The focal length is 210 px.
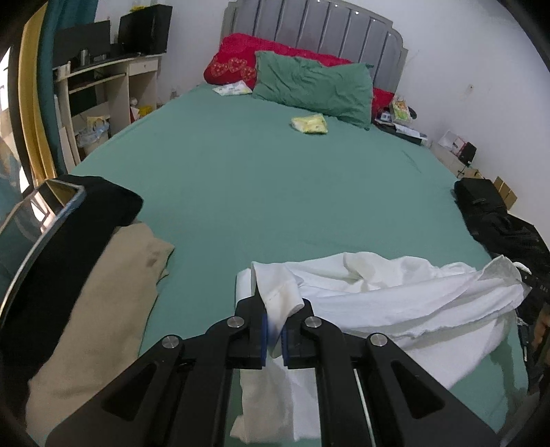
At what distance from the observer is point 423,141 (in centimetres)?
105.9

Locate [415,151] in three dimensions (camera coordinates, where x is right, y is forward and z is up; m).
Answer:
(0.746, 0.875, 0.381)

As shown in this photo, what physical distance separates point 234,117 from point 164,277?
606mm

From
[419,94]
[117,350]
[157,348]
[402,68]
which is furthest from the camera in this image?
[419,94]

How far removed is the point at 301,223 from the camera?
333mm

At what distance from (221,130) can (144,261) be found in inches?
18.66

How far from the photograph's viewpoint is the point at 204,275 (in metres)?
0.238

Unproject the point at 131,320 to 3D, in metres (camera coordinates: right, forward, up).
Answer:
(-0.136, 0.157, -0.093)

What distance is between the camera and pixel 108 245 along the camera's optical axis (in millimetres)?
166

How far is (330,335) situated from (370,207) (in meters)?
0.388

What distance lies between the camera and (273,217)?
33.1cm

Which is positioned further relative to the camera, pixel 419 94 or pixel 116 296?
pixel 419 94

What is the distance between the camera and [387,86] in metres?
1.323

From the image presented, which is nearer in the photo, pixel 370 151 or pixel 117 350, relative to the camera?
pixel 117 350

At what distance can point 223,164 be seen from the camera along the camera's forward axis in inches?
16.47

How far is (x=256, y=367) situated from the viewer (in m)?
0.063

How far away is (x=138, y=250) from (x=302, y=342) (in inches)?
7.73

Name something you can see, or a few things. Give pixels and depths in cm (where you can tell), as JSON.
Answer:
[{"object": "tablet", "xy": [31, 219]}, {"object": "large white shirt", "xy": [395, 296]}, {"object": "beige garment", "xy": [103, 303], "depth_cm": 13.6}, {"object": "yellow packet", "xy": [309, 123], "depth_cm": 65.2}, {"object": "green bed", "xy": [275, 178], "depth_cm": 41.2}]
